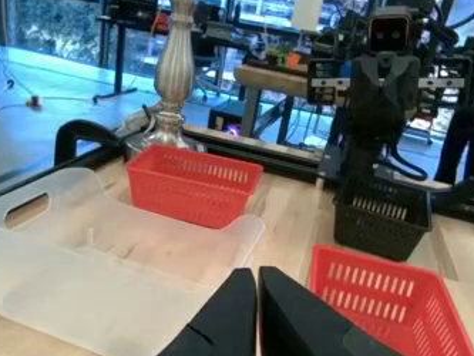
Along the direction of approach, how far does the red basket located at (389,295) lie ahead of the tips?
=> roughly 0.269 m
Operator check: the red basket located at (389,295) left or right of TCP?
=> right
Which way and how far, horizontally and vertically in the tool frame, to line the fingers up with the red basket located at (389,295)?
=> right by 0.149 m, then down by 0.161 m
